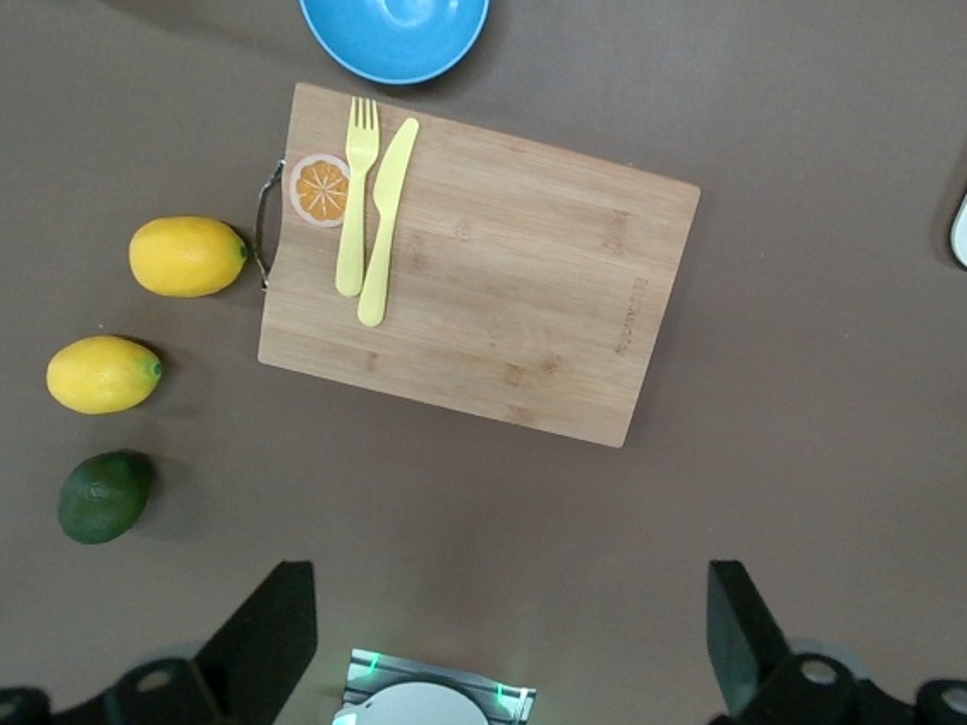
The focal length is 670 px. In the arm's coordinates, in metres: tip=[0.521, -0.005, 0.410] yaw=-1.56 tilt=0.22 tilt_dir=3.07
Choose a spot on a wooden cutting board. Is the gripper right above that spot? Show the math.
Wooden cutting board: at (536, 251)
Where the gripper would land: (550, 250)
Error right in the picture: about -0.011 m
Error up in the picture: about -0.002 m
Picture right, in the arm's axes = (cos(yaw), sin(yaw)) = (cos(-1.56), sin(-1.56)) = (0.011, -1.000)
Picture up, in the arm's axes = (-sin(yaw), cos(yaw)) = (1.000, 0.011)
Move = error right * picture right + error up * picture up = -0.011 * (0.011, -1.000) + (-0.002) * (1.000, 0.011) = (-0.002, 0.011) m
Target = tip + move = (0.521, -0.005) + (-0.002, 0.011) = (0.519, 0.006) m
Distance to move = sqrt((-0.002)^2 + 0.011^2) = 0.011 m
Lined up (within 0.02 m)? 0.011 < 0.02, so yes
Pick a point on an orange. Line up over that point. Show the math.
Orange: at (318, 179)
Where the gripper would land: (550, 250)
Error right in the picture: about -0.183 m
Error up in the picture: about 0.061 m
Picture right, in the arm's axes = (cos(yaw), sin(yaw)) = (cos(-1.56), sin(-1.56)) = (0.011, -1.000)
Picture up, in the arm's axes = (-sin(yaw), cos(yaw)) = (1.000, 0.011)
Move = error right * picture right + error up * picture up = -0.183 * (0.011, -1.000) + 0.061 * (1.000, 0.011) = (0.059, 0.184) m
Target = tip + move = (0.521, -0.005) + (0.059, 0.184) = (0.580, 0.179) m
Distance to move = sqrt(0.059^2 + 0.184^2) = 0.193 m
Lined up before the move (within 0.02 m)? 0.193 >= 0.02, so no
